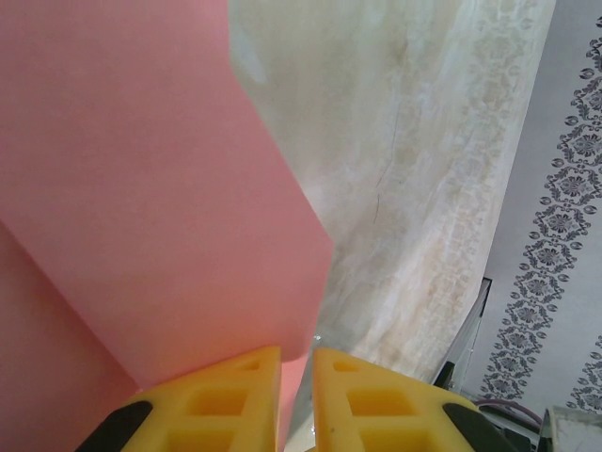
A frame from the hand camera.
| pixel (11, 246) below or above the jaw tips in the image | above |
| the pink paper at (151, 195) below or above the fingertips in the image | above |
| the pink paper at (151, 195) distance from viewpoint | 0.071 m |
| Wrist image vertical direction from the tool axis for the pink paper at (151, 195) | up |
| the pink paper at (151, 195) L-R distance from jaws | 0.028 m left |
